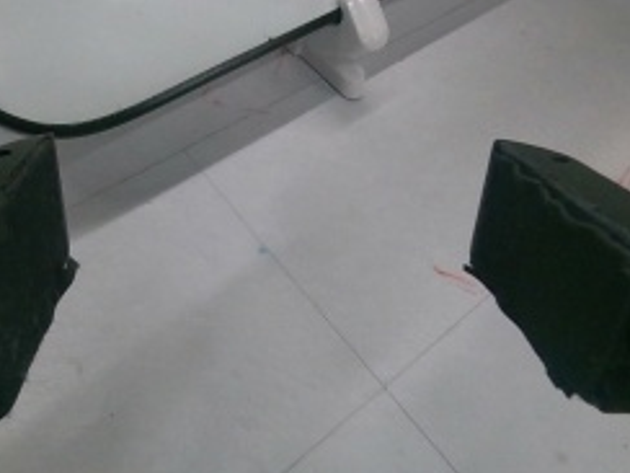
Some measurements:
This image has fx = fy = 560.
Operator: What distance is the surface at (241, 156) from the camera at, in centimeters? Answer in a sentence.
Robot: The surface at (241, 156) lies at roughly 17.9 cm from the camera.
Operator: Let me check the distance from the surface at (73, 65) to the surface at (409, 262). Use centimeters. Answer in a sentence.
Robot: The direct distance between the surface at (73, 65) and the surface at (409, 262) works out to 10.9 cm.
Operator: I'm trying to figure out if the surface at (574, 414) or the surface at (71, 319) is closer to the camera. Which? Answer in a sentence.
Robot: Looking at the surface at (574, 414) and the surface at (71, 319), the camera sits closer to the surface at (71, 319).
Operator: the surface at (468, 453) or the surface at (409, 262) nearer to camera
Answer in a sentence.
Robot: Of the surface at (409, 262) and the surface at (468, 453), the one nearer the lens is the surface at (468, 453).
